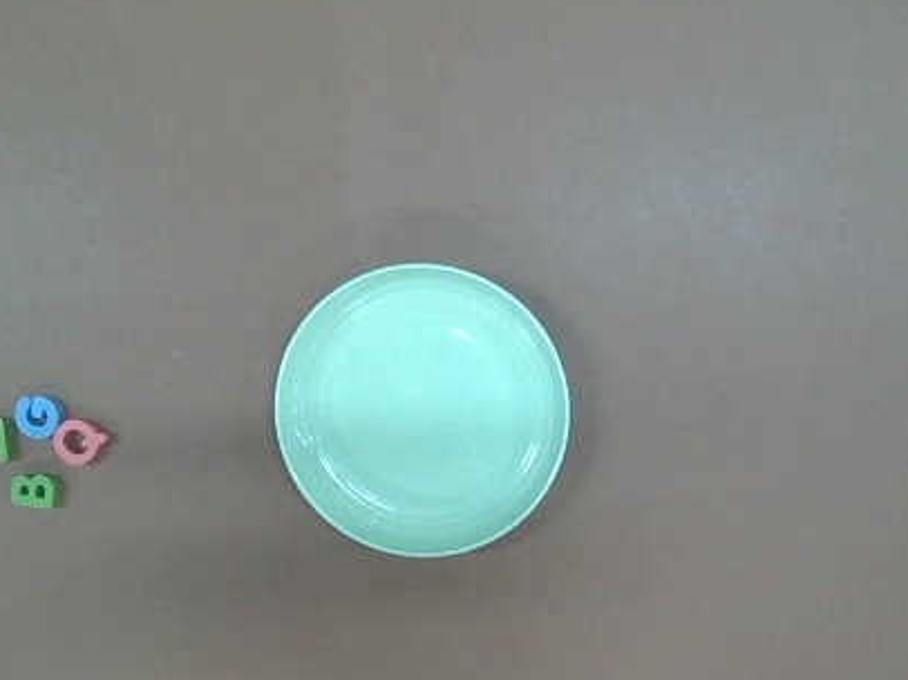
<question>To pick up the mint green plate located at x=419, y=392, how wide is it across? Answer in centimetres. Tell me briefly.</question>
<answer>The breadth of the mint green plate located at x=419, y=392 is about 19.7 centimetres.</answer>
